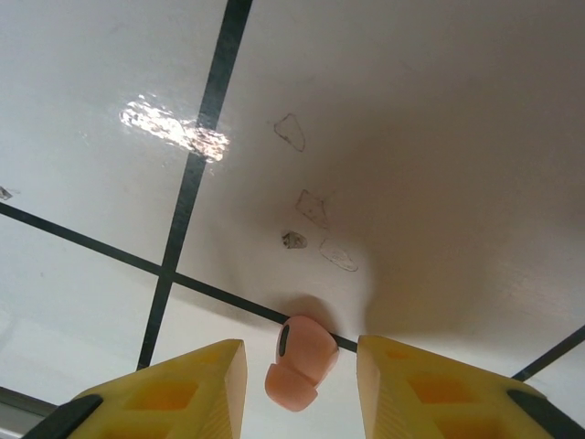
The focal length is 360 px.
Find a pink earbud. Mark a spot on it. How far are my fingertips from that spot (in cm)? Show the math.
Where the fingertips would meet: at (300, 356), depth ≈ 9.3 cm
Pink earbud: at (307, 352), depth ≈ 9.1 cm
Forward = object depth - fingertip depth = 9.1 - 9.3 = -0.2 cm
Right of the fingertips ≈ 0.2 cm
Down from the fingertips ≈ -0.2 cm
Straight-line distance = √(forward² + right² + down²) = √((-0.2)² + 0.2² + (-0.2)²) = 0.3 cm
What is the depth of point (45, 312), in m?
0.114
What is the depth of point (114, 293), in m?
0.104
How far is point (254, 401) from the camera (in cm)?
12.5
